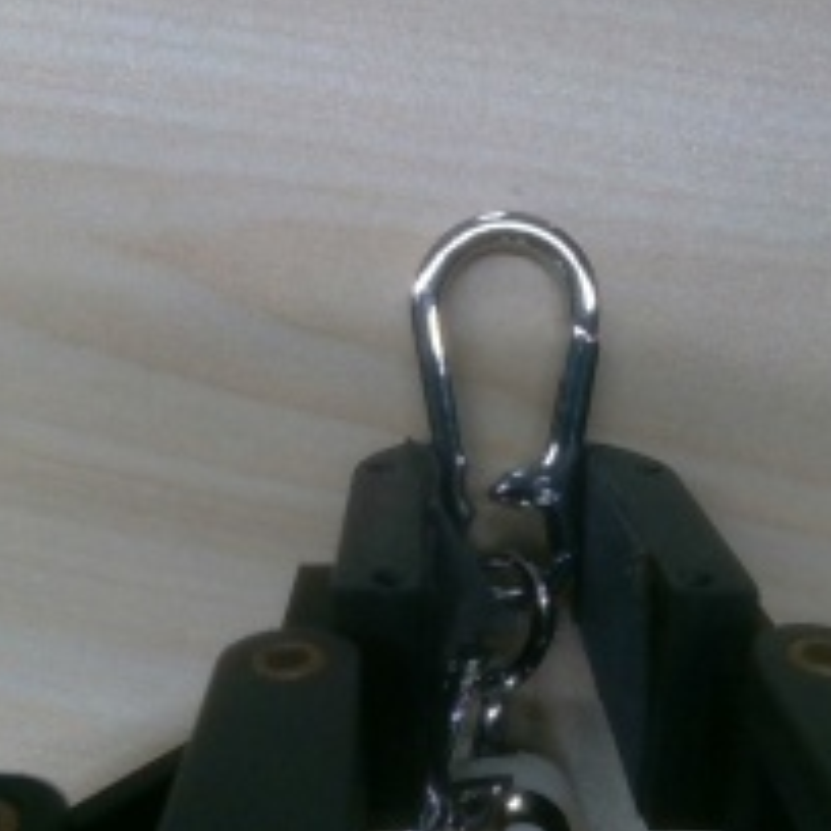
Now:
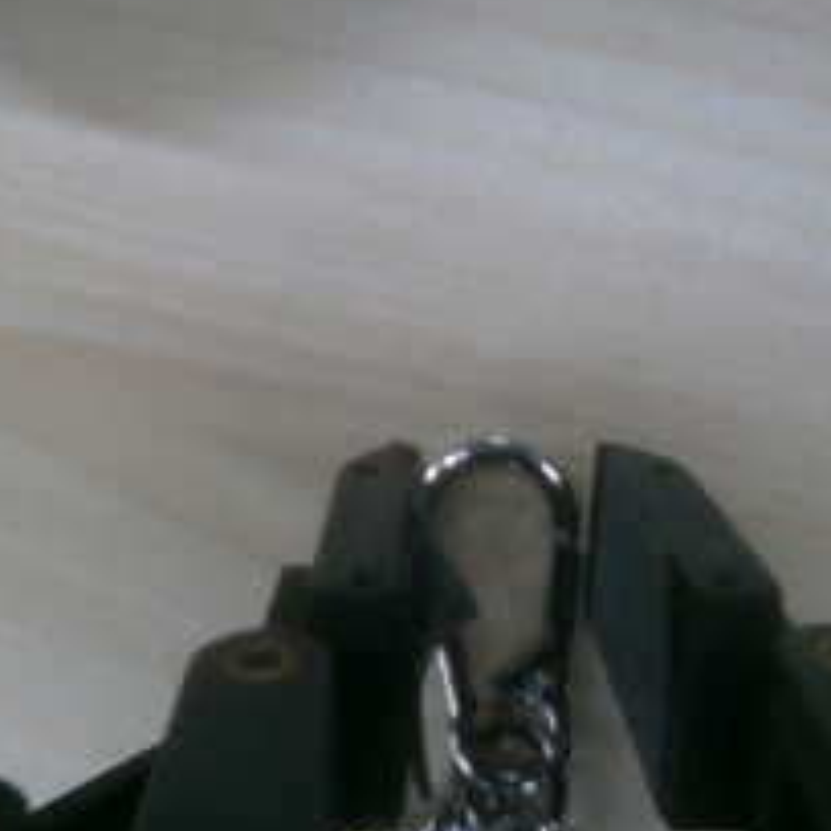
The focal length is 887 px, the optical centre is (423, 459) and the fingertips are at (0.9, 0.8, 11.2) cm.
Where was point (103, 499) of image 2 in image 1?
out of view
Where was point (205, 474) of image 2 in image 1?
[100, 286]
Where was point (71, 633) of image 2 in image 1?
out of view
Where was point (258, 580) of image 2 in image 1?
[175, 395]
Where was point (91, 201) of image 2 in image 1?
out of view
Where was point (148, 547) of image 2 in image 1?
[48, 377]
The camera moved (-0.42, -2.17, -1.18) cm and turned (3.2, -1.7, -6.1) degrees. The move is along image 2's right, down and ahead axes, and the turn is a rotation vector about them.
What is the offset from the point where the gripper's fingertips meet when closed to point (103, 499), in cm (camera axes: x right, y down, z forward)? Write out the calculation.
Same point in image 1: out of view, so can't triangulate
Estimated depth ≈ 12.6 cm
Right of the camera = (x - centre x) * depth / focal length = (103 - 423) * 12.6 / 887 = -4.5 cm
Down from the camera = (y - centre y) * depth / focal length = (499 - 459) * 12.6 / 887 = 0.6 cm
From the fingertips = (right, down, depth) - fingertips = (-4.5, 0.6, 12.6) - (0.9, 0.8, 11.2) = (-5.4, -0.2, 1.4) cm
Between the fingers? no
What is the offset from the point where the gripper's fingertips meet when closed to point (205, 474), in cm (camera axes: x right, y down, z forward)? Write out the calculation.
Same point in image 1: (100, 286)
Lens distortion: small
Corrected for the turn = (100, 286) rotated by (-3.2, 1.7, 6.1) degrees = (150, 307)
Shift in y = 307 - 474 = -167 px
Pixels from centre = 307 - 459 = -152 px
Depth = (focal length * move down - pixels from centre * move ahead) / shift = (887 * (-2.17) - (-152) * (-1.18)) / (-167) = (-1924.79 - 179.36) / (-167) = -2104.15 / (-167) = 12.6 cm
Right of the camera = (x - centre x) * depth / focal length = (205 - 423) * 12.6 / 887 = -3.1 cm
Down from the camera = (y - centre y) * depth / focal length = (474 - 459) * 12.6 / 887 = 0.2 cm
From the fingertips = (right, down, depth) - fingertips = (-3.1, 0.2, 12.6) - (0.9, 0.8, 11.2) = (-4.0, -0.6, 1.4) cm
Between the fingers? maybe
